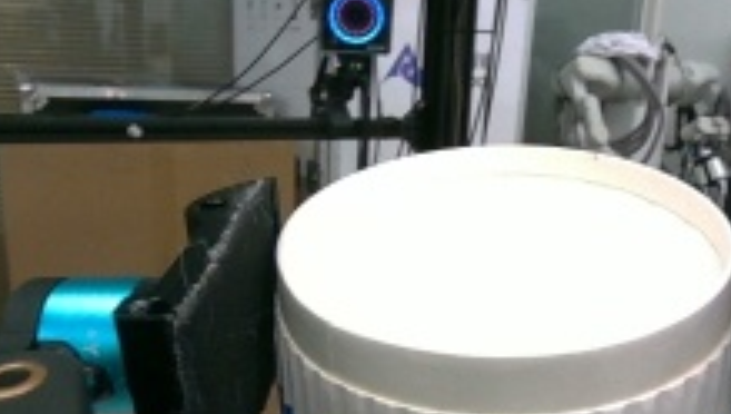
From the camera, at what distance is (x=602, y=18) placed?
3484mm

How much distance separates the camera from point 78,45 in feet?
8.219

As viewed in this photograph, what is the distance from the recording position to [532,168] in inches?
4.99

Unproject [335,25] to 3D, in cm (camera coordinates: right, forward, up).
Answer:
(-4.7, 129.6, 31.1)

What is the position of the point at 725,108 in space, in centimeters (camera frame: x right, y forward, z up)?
(166.8, 324.2, 45.9)

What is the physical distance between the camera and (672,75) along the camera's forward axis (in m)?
3.113

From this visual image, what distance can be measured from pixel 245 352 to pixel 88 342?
0.018 meters

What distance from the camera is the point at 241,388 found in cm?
9.2

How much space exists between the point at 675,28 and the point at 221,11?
2295 millimetres

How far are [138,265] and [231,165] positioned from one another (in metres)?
0.363

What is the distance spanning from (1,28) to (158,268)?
0.976 m

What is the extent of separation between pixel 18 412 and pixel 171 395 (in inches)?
0.57

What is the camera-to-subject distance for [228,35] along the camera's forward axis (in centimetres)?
272.6

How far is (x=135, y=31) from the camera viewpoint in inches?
101.56

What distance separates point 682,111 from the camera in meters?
3.208

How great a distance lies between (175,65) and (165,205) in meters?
0.847

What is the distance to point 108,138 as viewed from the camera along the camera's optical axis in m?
1.244

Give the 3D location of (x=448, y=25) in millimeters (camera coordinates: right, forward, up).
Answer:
(165, 1426, 349)
